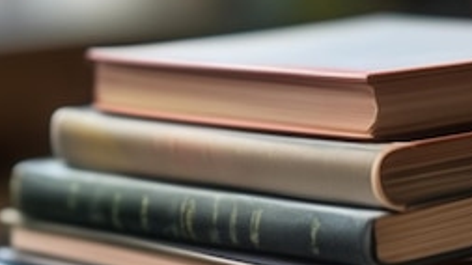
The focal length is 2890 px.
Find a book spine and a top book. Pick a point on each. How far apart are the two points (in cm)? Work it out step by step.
Book spine: pixel (196, 215), depth: about 94.6 cm
Top book: pixel (379, 75), depth: about 90.6 cm
Offset across the image: about 7.3 cm
Depth offset = 94.6 - 90.6 = 4.0 cm
Total distance = sqrt(offset across the image^2 + depth offset^2) = sqrt(7.3^2 + 4.0^2) = 8.3 cm
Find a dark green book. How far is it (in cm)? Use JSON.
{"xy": [342, 221], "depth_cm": 88.9}
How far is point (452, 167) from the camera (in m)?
0.915
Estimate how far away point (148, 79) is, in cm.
100.9
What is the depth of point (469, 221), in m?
0.918
